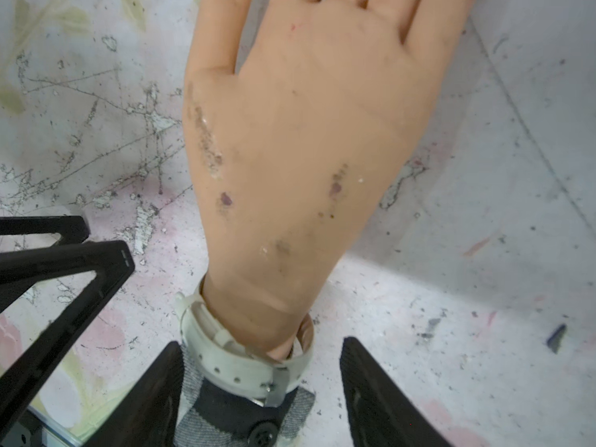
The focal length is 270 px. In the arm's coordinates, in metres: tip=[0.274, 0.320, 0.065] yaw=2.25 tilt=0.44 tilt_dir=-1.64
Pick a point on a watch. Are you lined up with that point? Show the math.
Watch: at (244, 366)
Going straight down, the gripper lands at: (260, 355)
Gap right in the picture: about -0.004 m
Gap up in the picture: about 0.000 m
Picture right, in the arm's axes = (cos(yaw), sin(yaw)) = (cos(2.25), sin(2.25)) = (-0.628, 0.778)
Picture up, in the arm's axes = (-sin(yaw), cos(yaw)) = (-0.778, -0.628)
Move = gap right * picture right + gap up * picture up = -0.004 * (-0.628, 0.778) + 0.000 * (-0.778, -0.628) = (0.003, -0.003) m
Goal = tip + move = (0.274, 0.320) + (0.003, -0.003) = (0.277, 0.317) m
Length of the move = sqrt(0.003^2 + (-0.003)^2) = 0.004 m
Lined up (within 0.02 m)? 0.004 < 0.02, so yes
